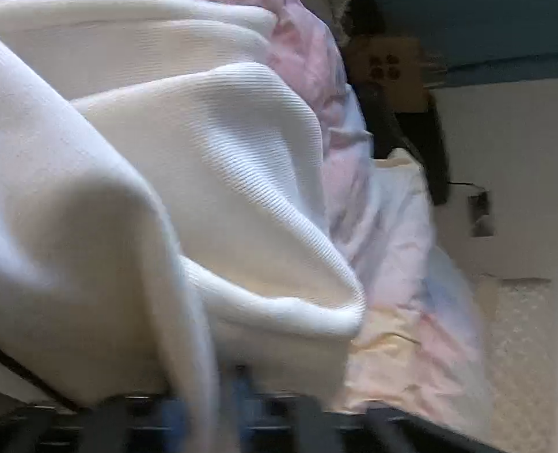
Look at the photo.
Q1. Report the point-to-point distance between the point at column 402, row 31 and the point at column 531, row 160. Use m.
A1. 0.72 metres

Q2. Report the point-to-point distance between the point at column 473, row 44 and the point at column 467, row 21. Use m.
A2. 0.11 metres

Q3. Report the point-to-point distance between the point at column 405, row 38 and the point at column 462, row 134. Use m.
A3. 0.53 metres

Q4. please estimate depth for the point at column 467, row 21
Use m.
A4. 1.42 metres

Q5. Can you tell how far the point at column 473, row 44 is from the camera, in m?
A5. 1.49 metres

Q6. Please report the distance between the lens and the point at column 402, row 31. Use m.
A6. 1.51 metres

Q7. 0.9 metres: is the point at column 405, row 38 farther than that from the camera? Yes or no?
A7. yes

